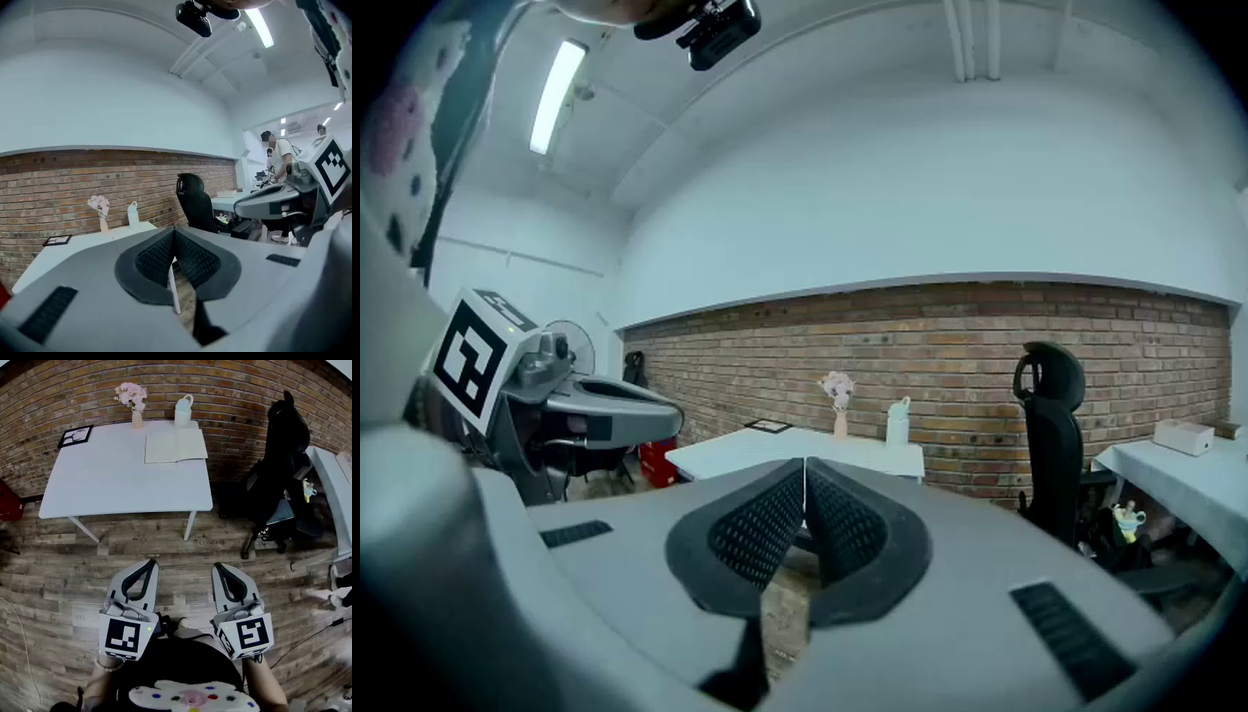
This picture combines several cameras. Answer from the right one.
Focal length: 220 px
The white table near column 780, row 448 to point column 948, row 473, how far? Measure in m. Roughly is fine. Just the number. 0.72
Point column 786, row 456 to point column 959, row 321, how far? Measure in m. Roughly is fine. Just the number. 0.86
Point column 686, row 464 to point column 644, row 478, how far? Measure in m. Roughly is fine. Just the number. 1.68
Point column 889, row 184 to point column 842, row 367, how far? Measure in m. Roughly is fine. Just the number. 0.85
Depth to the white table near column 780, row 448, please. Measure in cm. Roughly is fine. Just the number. 83
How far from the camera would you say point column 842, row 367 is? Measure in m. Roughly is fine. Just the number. 1.01
